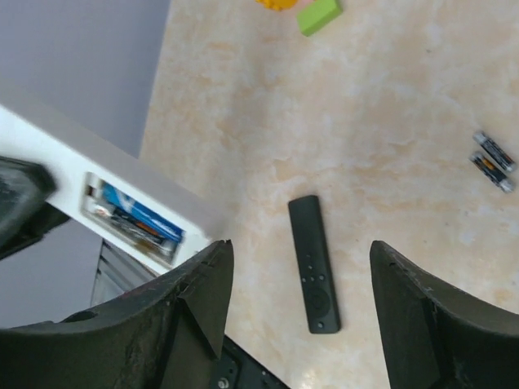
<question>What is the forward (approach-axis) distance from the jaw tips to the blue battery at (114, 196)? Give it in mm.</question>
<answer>Roughly 18 mm.</answer>
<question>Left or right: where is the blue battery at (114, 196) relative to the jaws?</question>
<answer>Should be left.</answer>
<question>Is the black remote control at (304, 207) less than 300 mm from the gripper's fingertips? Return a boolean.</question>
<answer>true</answer>
